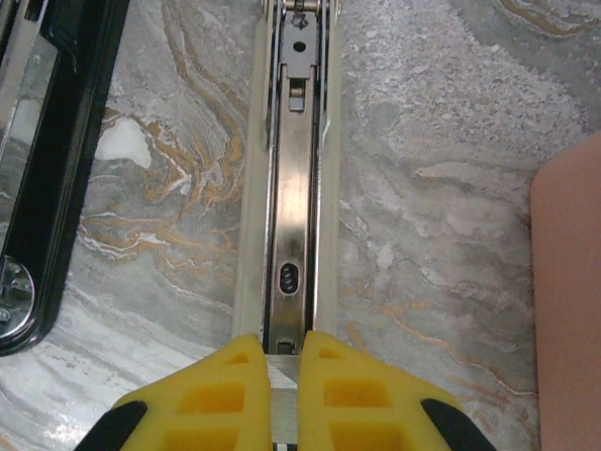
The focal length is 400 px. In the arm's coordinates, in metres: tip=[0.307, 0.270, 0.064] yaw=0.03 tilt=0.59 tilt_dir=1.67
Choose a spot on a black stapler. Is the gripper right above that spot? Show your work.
Black stapler: at (27, 138)
Where the gripper would land: (288, 327)
Offset right in the picture ~ -0.083 m
Offset up in the picture ~ 0.064 m
Picture right, in the arm's axes = (cos(yaw), sin(yaw)) = (cos(0.03), sin(0.03)) = (1.000, 0.030)
Picture up, in the arm's axes = (-sin(yaw), cos(yaw)) = (-0.030, 1.000)
Move = offset right * picture right + offset up * picture up = -0.083 * (1.000, 0.030) + 0.064 * (-0.030, 1.000) = (-0.085, 0.062) m
Target = tip + move = (0.307, 0.270) + (-0.085, 0.062) = (0.222, 0.332) m
Length of the move = sqrt((-0.085)**2 + 0.062**2) = 0.105 m
Lined up (within 0.02 m)? 0.105 >= 0.02, so no
